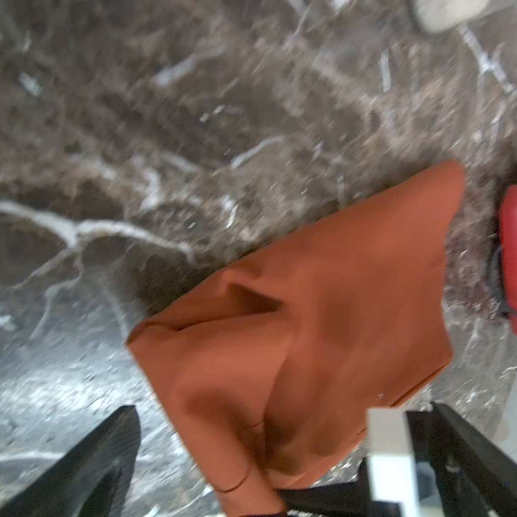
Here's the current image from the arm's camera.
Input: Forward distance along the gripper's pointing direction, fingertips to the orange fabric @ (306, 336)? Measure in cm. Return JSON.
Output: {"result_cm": 10.6}
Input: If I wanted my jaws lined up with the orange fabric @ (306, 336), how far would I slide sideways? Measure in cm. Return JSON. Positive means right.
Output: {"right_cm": 1.9}
